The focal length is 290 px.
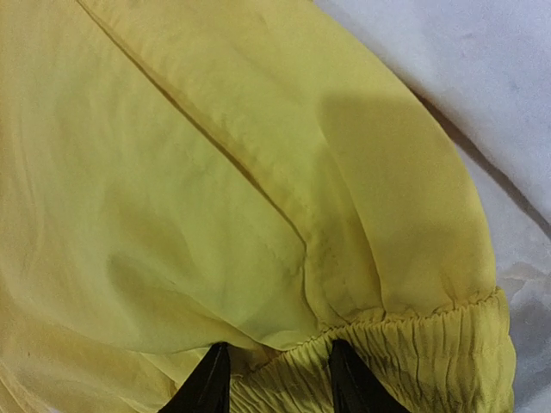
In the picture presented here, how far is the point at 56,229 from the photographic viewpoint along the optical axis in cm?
10.8

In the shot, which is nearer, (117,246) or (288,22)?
(288,22)

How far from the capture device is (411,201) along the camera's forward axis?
0.076 meters

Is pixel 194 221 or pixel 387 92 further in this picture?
pixel 194 221

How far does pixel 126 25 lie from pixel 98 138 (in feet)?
0.146

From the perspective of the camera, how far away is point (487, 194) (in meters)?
0.083

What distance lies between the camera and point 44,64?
9.5 cm

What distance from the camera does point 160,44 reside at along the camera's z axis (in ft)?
0.274

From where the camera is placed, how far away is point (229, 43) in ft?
0.254

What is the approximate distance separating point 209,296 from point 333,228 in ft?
0.154

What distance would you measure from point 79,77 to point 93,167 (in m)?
0.039

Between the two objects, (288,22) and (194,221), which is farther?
(194,221)

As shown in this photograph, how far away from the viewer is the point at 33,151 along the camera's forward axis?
103 mm

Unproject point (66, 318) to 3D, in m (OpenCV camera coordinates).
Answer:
(-0.108, 0.058, 0.116)

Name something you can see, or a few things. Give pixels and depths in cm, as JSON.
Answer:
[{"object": "gathered elastic", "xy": [413, 344], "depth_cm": 7.6}]

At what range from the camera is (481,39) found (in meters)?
0.053

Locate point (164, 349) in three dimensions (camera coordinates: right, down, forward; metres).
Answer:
(-0.047, 0.060, 0.107)

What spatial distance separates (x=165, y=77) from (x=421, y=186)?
0.282 feet
